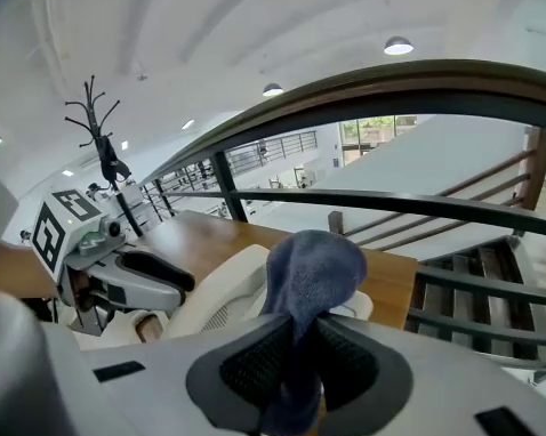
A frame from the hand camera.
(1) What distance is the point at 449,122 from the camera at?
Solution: about 98.0 cm
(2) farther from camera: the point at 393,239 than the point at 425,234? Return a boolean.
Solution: true
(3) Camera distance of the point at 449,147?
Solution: about 104.8 cm
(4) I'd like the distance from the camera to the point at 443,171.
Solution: about 115.3 cm
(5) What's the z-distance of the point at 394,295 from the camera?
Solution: about 17.7 cm
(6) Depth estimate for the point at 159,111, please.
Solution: about 526.3 cm
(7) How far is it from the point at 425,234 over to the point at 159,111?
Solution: about 795.7 cm
